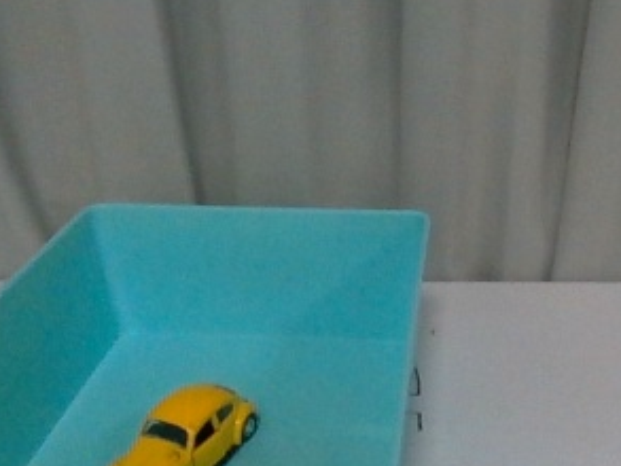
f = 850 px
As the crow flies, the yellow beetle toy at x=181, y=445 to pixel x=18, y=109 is 28.0 cm.
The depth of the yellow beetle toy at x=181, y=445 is 43.9 cm.
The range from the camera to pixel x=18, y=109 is 60.1 cm.
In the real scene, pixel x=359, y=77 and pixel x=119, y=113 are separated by 15.9 cm, point to point.
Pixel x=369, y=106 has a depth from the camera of 57.8 cm.
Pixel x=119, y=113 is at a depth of 58.6 cm.
